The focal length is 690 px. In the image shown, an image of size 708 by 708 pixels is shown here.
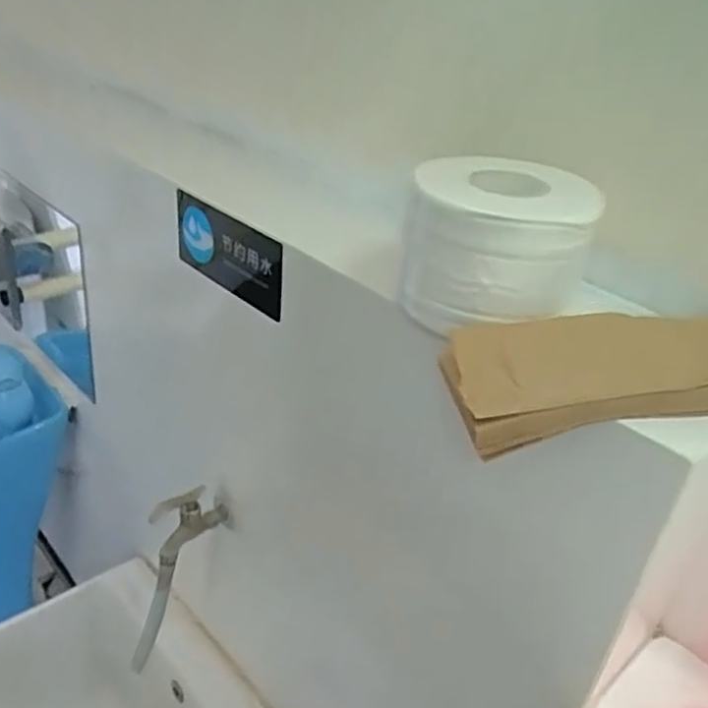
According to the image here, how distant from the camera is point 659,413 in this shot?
0.420 meters

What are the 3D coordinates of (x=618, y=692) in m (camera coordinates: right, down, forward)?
(0.212, 0.272, 0.548)

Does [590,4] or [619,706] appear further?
[619,706]

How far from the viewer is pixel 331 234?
866 millimetres

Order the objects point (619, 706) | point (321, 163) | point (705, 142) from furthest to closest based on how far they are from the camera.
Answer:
point (321, 163) → point (619, 706) → point (705, 142)

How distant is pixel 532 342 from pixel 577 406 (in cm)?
6.7

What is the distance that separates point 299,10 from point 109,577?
3.059ft

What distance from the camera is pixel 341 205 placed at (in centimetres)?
80.3

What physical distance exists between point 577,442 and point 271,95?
49.9 cm

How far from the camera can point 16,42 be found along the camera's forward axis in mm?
1647

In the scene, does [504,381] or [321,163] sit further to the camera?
[321,163]

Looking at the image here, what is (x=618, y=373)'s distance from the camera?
0.463 m

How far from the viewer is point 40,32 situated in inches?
62.06

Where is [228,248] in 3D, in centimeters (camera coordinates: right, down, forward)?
(-12.8, -10.8, 70.0)

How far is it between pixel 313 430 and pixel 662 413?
0.531 m

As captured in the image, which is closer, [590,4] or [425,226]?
[590,4]

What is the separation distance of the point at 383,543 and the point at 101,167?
1.297 metres

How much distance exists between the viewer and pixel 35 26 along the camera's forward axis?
1583mm

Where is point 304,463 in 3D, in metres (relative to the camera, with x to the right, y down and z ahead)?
(-0.066, 0.145, 0.909)

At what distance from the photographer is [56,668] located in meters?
1.106

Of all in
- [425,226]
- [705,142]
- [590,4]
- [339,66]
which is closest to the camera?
[590,4]

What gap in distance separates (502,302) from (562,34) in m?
0.215

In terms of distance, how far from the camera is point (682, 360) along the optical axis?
0.443 metres
